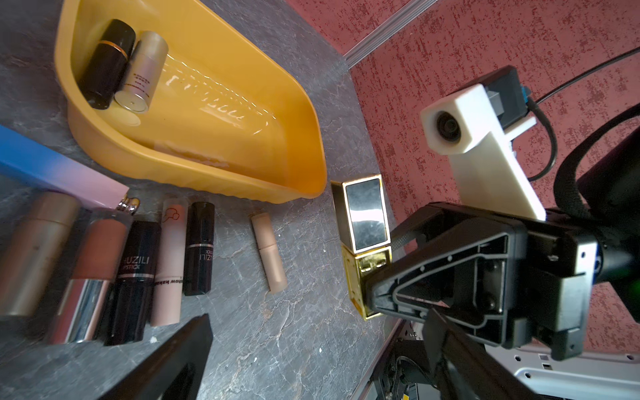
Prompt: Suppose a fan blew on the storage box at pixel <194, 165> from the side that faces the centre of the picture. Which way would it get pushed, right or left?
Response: left

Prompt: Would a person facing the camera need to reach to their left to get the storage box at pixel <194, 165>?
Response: no

